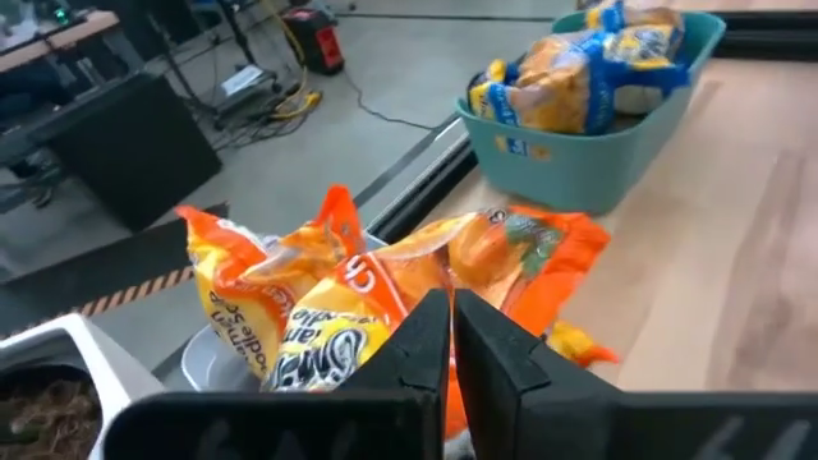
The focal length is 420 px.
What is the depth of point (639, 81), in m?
0.260
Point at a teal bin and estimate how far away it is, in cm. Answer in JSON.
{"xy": [578, 180], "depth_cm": 28.6}
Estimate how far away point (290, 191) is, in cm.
203.3
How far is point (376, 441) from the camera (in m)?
0.036
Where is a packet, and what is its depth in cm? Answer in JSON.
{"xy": [257, 272], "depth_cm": 19.3}
